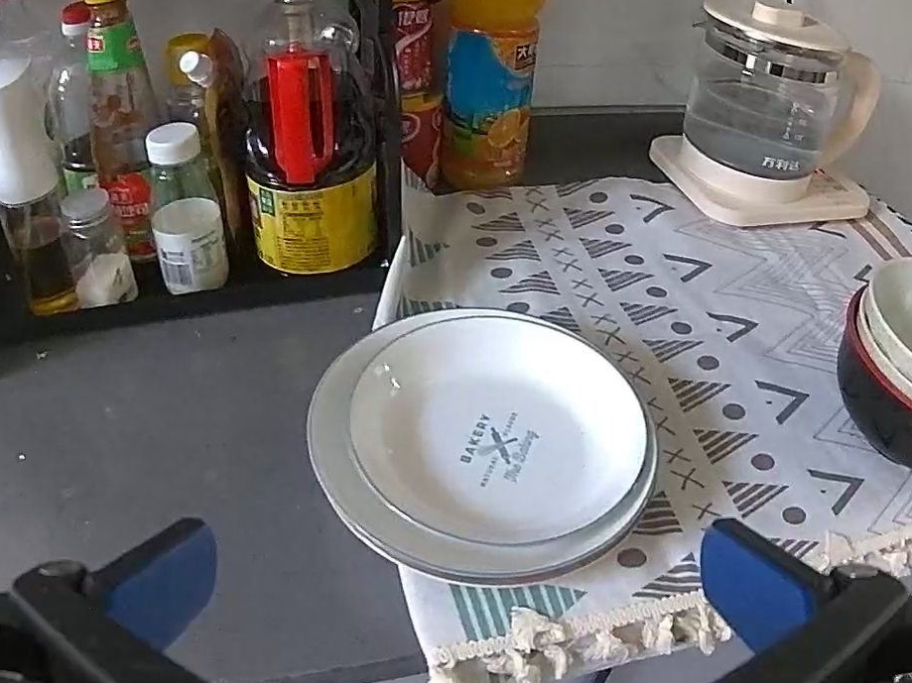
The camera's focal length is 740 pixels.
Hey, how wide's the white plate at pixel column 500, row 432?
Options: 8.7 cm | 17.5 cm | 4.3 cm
17.5 cm
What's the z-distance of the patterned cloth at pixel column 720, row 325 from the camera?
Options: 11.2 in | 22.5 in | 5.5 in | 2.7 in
22.5 in
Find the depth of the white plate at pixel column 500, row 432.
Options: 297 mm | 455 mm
455 mm
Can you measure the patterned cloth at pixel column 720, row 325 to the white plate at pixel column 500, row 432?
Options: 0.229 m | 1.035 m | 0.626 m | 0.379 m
0.229 m
